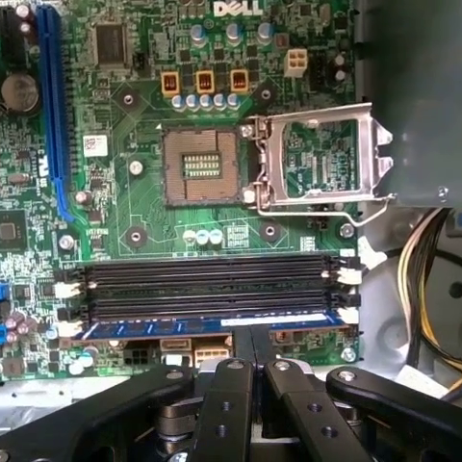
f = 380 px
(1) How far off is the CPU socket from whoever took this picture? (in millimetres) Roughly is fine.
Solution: 209
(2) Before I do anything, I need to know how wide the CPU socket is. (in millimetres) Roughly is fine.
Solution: 39
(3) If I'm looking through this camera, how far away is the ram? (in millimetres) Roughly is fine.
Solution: 198
